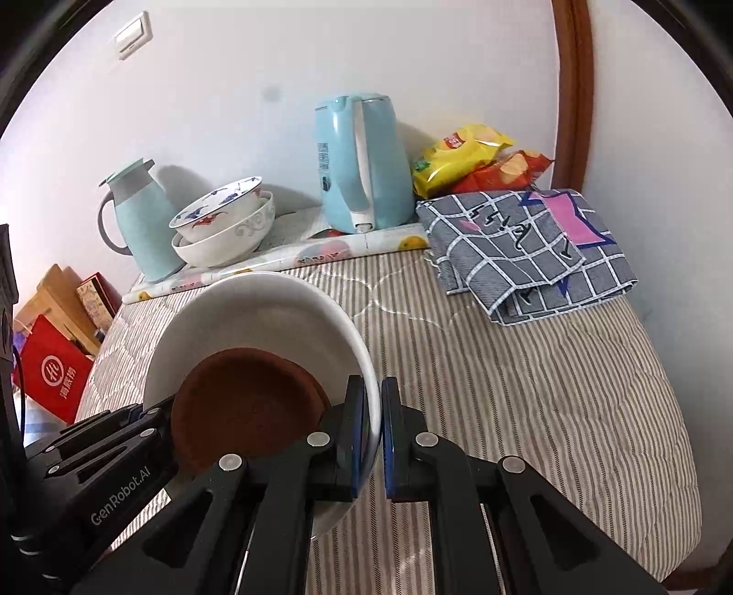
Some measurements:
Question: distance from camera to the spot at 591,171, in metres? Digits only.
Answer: 0.388

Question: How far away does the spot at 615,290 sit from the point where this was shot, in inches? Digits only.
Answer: 9.8

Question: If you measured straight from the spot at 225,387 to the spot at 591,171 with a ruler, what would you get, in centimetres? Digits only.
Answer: 66.1

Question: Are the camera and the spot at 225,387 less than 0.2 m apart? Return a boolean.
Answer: True

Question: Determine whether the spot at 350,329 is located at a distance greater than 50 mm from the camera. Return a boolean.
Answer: True

